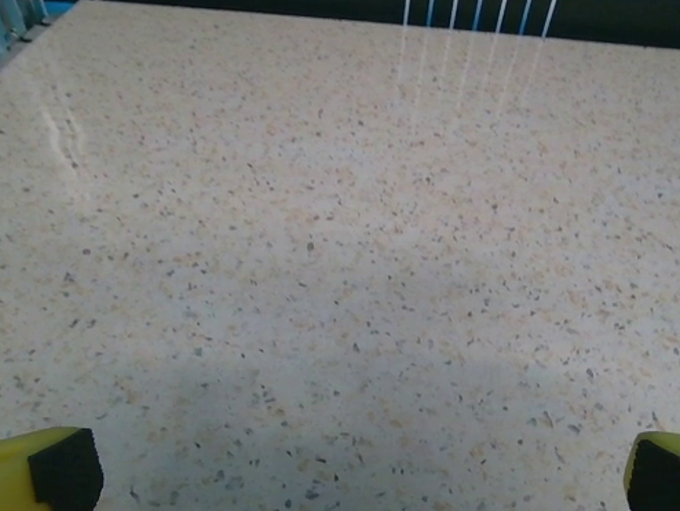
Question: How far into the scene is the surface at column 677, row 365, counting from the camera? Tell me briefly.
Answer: Looks like 21cm.

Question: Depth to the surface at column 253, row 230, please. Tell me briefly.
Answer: Roughly 25cm.

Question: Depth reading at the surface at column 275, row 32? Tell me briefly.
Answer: Maybe 40cm.

